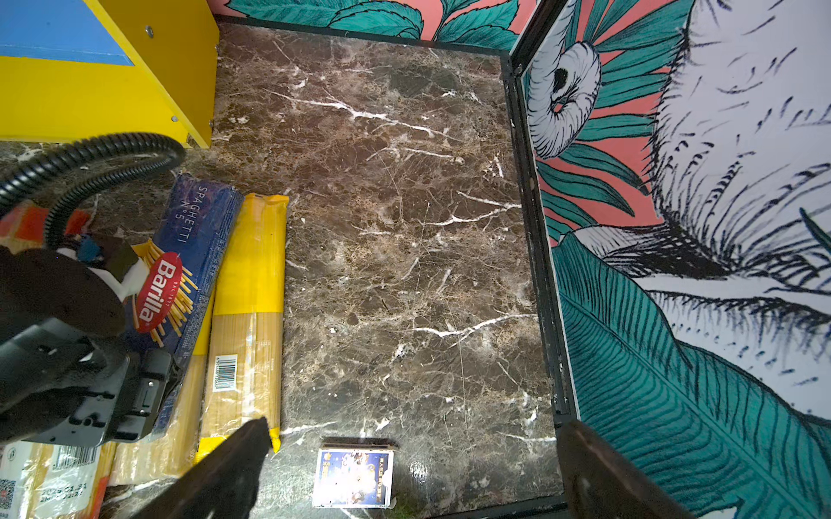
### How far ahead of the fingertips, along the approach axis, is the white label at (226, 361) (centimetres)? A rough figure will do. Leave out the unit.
20

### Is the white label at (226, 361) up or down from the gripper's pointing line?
down

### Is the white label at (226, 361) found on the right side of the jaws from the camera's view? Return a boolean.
False

